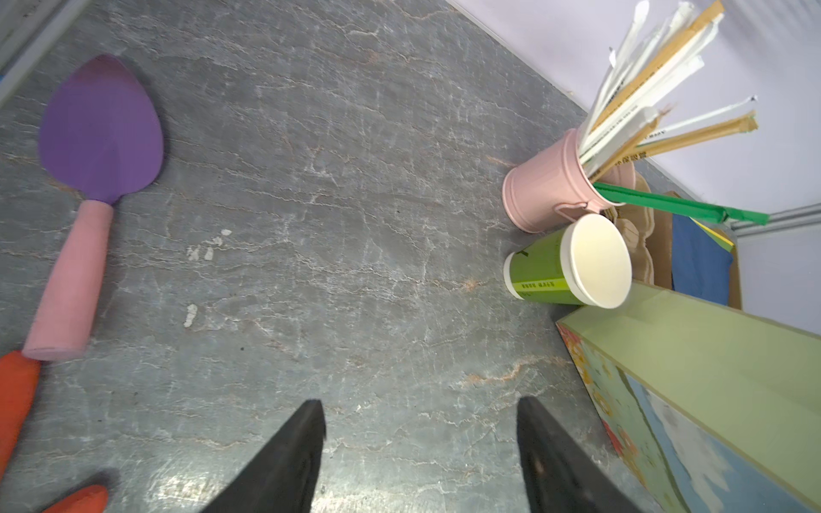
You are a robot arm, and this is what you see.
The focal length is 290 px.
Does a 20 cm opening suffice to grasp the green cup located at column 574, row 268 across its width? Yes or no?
Yes
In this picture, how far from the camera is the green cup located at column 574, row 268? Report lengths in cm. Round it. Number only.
27
